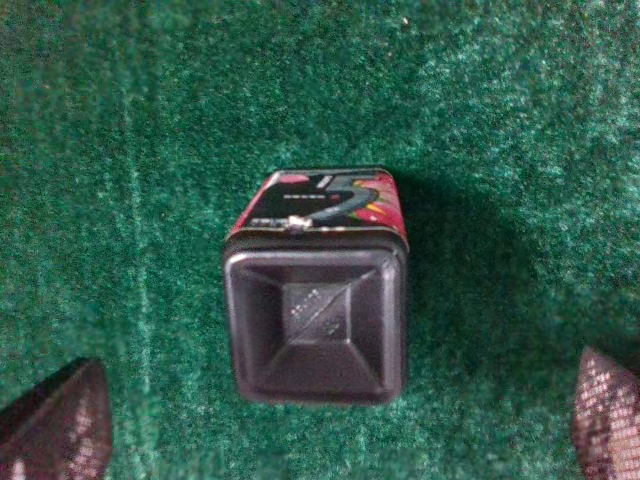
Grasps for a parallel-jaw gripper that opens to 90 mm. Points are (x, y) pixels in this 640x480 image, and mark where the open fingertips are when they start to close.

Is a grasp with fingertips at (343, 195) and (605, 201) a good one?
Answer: No

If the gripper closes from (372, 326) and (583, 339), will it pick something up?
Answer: No

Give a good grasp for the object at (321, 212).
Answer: [[207, 275], [447, 277]]

